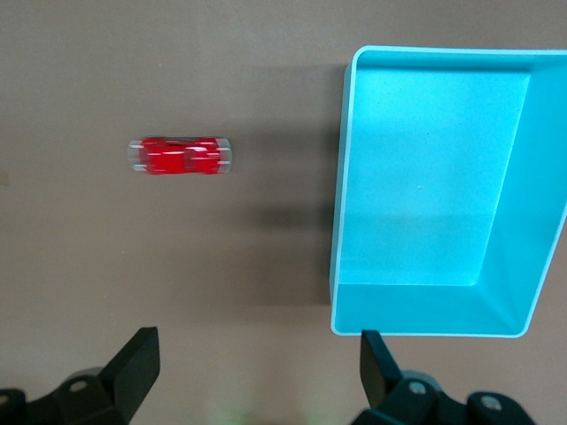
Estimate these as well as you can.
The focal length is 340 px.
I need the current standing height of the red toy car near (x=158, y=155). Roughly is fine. I'd say 3 cm.
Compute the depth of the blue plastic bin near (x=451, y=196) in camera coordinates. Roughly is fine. 46 cm.
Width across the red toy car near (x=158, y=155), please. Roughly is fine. Probably around 4 cm.
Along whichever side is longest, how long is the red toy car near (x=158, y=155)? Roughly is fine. 13 cm or so.
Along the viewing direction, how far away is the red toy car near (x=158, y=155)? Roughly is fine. It's 41 cm away.
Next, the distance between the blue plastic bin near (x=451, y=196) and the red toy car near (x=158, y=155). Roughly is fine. Roughly 38 cm.
